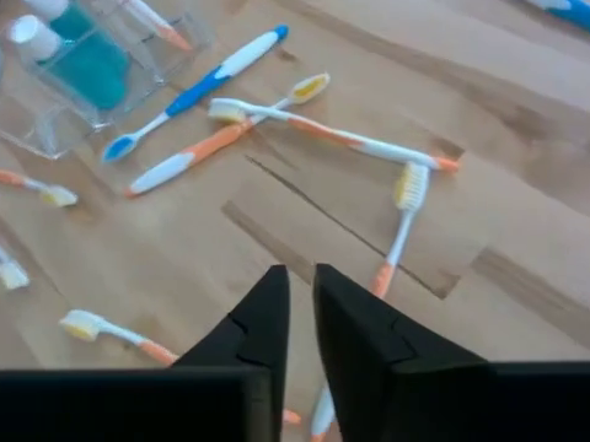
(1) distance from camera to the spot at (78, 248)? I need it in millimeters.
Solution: 312
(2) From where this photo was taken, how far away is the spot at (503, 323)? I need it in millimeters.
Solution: 231
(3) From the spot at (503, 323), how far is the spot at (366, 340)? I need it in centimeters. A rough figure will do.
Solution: 19
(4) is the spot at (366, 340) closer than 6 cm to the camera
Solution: no
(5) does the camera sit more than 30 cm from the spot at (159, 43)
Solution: yes
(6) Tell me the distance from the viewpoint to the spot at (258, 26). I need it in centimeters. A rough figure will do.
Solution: 33
